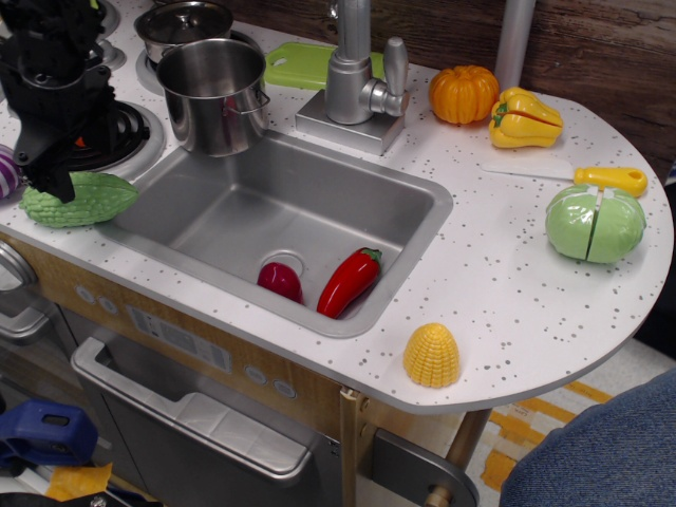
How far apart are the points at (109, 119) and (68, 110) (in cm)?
5.7
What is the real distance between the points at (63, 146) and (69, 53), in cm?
8.4
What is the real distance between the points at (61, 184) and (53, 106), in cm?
6.0
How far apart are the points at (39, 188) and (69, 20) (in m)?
0.159
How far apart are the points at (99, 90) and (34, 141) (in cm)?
6.1
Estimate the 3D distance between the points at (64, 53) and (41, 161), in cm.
8.4
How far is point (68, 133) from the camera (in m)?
0.456
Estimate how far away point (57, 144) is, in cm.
45.1
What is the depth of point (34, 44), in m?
0.379
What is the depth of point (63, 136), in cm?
43.7
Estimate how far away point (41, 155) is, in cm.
43.5
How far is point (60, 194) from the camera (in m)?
0.465
